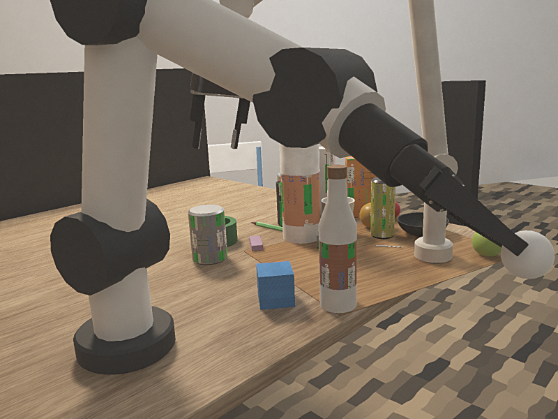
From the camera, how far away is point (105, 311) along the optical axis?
2.126 feet

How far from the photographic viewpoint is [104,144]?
56.9 centimetres

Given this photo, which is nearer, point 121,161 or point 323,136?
point 323,136

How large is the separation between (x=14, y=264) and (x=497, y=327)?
214.3cm

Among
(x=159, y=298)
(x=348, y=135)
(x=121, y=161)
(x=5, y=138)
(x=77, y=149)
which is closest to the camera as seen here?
(x=348, y=135)

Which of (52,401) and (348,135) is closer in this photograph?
(348,135)

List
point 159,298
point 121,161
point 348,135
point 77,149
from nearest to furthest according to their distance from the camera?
point 348,135 < point 121,161 < point 159,298 < point 77,149

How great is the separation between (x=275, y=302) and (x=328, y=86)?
41.8 cm

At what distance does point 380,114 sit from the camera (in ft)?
1.614

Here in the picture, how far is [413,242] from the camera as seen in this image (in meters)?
1.072

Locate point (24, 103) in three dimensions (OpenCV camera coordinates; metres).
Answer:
(-0.715, -0.299, 1.376)

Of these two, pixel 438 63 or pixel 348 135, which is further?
pixel 438 63

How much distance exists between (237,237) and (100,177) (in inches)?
23.55

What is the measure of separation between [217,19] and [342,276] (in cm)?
42.4

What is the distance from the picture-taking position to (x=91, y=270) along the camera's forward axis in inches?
23.98

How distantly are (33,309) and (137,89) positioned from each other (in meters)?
0.494

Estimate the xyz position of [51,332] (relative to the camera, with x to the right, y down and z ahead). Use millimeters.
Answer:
(-354, 191, 759)

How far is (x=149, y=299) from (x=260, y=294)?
185mm

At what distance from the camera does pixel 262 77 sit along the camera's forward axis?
0.524 metres

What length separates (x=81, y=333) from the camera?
2.241 feet

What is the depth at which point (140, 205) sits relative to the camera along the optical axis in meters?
0.626

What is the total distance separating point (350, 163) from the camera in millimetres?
1232

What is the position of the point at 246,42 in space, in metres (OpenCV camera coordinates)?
(-0.034, -0.176, 0.517)
